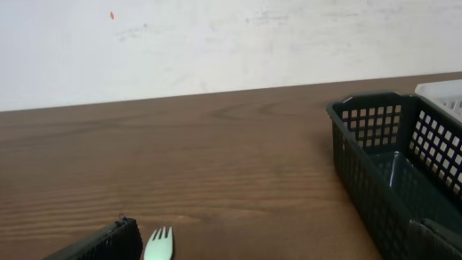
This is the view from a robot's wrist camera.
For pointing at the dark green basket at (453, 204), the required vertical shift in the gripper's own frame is down.
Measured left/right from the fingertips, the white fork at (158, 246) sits 10.9 cm to the left.
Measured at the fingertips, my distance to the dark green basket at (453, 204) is 30.0 cm.
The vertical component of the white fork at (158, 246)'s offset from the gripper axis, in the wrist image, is 15.1 cm down.
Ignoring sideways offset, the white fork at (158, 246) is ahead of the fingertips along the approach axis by 13.2 cm.
